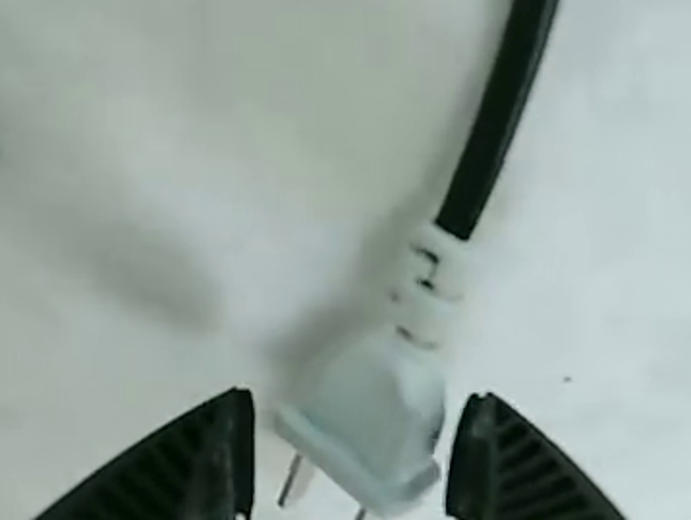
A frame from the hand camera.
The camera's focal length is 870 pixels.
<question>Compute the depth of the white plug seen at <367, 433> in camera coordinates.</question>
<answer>12.3cm</answer>
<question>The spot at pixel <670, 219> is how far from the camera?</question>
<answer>11.5cm</answer>
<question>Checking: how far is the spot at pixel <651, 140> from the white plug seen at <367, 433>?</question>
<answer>5.3cm</answer>
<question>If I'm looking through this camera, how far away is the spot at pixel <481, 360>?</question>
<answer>13.1cm</answer>
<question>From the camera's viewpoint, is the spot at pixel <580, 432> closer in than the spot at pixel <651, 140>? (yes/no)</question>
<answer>no</answer>
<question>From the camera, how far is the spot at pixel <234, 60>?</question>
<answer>10.3cm</answer>
